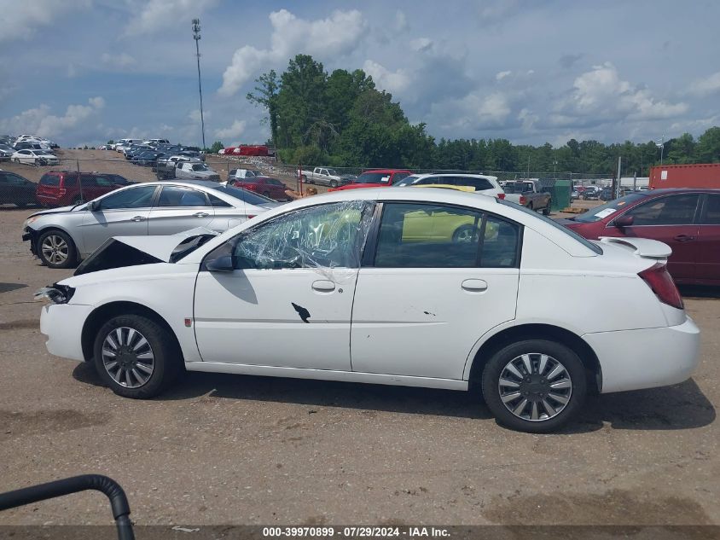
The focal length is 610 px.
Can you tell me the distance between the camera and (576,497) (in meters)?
3.46

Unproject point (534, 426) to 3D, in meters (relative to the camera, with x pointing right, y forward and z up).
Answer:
(1.20, 4.21, -1.07)

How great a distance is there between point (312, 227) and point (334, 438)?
1.55 meters

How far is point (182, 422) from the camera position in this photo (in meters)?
4.45

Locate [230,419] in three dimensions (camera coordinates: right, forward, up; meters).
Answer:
(-0.95, 4.52, -1.10)

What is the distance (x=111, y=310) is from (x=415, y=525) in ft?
9.78

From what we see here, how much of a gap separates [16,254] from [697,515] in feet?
45.6

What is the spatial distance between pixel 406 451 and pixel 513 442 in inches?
29.3

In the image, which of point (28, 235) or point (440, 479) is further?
point (28, 235)

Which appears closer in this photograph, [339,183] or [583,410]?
[583,410]

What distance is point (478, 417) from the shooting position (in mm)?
4550

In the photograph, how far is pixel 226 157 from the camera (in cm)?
6538

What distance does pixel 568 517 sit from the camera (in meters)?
3.27

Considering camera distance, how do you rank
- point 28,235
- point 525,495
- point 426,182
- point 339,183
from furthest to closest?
point 339,183 → point 426,182 → point 28,235 → point 525,495

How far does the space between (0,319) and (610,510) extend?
7.05 metres

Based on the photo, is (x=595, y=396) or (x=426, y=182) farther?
(x=426, y=182)

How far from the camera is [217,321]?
4614mm

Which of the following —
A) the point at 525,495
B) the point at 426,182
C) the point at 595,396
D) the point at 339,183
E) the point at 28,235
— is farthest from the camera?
the point at 339,183

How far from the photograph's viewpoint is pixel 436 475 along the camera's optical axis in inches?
145

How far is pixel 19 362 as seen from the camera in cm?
575

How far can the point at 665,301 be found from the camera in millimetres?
4167

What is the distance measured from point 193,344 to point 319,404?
1.08 m

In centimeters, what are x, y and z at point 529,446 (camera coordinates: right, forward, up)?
(113, 408, -118)
